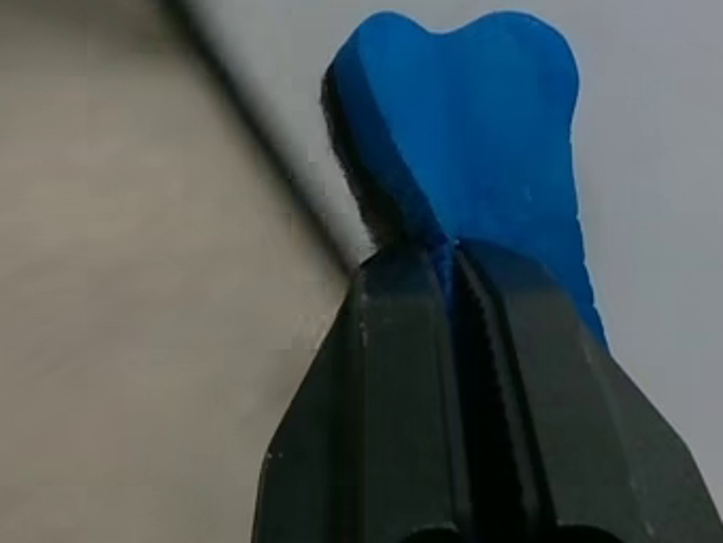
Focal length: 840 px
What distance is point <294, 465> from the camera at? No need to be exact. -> About 7 centimeters.
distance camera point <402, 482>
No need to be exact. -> Close to 6 centimeters.
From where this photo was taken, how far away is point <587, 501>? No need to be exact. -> About 6 centimeters from the camera.
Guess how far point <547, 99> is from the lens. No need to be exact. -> 12 centimeters or so.
